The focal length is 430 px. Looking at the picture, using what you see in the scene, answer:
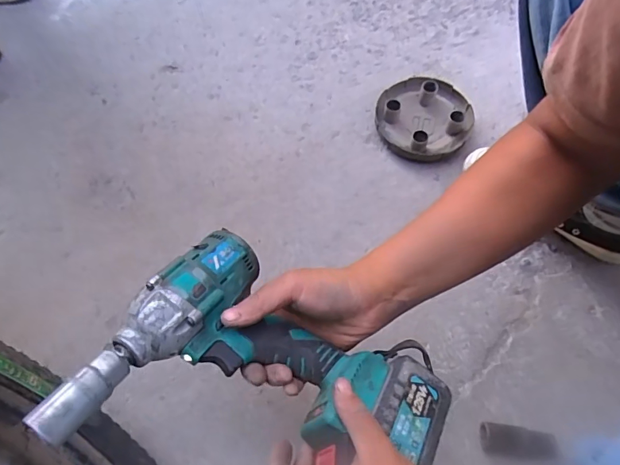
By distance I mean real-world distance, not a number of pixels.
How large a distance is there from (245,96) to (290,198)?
0.220 metres

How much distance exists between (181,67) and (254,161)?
0.795ft

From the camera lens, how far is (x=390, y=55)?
77.7cm

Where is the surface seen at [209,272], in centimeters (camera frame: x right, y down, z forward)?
(-7.8, 3.1, 33.3)

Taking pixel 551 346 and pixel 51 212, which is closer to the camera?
pixel 551 346

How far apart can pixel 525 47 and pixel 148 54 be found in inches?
25.40

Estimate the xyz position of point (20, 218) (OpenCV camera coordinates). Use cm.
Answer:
(-43.8, -2.1, 65.0)

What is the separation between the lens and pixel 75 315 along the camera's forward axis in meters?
0.593

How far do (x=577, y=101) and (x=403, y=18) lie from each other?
0.624 meters

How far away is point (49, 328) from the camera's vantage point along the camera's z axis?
59.4cm

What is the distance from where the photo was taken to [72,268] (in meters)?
0.606

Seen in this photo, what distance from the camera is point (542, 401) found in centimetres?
51.7

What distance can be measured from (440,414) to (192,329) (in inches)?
7.91

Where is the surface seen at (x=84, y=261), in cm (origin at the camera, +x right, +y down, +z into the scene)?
(-32.1, 4.1, 61.2)

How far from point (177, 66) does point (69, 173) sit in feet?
0.877

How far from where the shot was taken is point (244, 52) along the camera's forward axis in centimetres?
79.7

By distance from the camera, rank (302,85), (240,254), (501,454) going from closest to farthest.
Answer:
(240,254) → (501,454) → (302,85)

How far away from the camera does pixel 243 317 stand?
0.320 meters

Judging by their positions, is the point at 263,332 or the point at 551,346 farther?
the point at 551,346

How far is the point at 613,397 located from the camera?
0.510 metres

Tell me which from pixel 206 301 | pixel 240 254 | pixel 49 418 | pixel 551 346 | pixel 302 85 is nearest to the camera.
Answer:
pixel 49 418

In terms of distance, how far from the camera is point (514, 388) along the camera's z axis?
1.732 ft

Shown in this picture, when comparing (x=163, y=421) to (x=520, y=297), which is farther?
(x=520, y=297)
